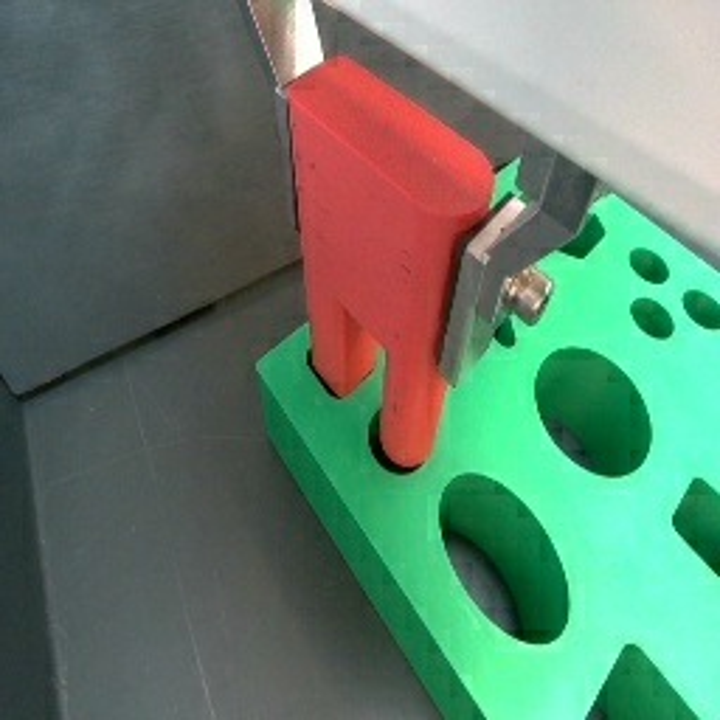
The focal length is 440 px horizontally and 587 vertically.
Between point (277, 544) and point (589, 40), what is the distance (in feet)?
0.646

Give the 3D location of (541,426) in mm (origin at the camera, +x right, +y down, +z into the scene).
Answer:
(84, 21, 194)

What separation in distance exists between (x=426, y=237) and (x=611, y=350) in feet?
0.505

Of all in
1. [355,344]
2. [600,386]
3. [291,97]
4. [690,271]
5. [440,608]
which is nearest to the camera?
[291,97]

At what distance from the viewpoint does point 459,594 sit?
16.0 centimetres

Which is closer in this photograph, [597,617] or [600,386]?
[597,617]

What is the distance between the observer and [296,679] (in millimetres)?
189

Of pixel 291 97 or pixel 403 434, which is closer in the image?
pixel 291 97

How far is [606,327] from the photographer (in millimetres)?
223

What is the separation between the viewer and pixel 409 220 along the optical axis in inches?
4.39

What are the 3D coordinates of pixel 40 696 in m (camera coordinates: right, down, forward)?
(-0.124, 0.100, 0.174)

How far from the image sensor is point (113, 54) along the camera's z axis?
0.239m

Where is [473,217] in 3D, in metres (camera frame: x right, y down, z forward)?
(0.030, -0.026, 0.107)

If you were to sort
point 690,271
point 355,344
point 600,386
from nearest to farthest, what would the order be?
point 355,344, point 600,386, point 690,271

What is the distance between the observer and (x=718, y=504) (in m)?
0.185

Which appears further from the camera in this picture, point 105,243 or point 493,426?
point 105,243

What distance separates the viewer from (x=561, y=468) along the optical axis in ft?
0.607

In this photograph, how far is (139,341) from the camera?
267mm

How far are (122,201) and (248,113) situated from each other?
0.085m

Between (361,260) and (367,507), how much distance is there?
0.077m

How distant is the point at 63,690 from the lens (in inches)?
7.19

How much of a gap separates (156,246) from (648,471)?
10.54 inches

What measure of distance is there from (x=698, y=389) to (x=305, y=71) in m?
0.208
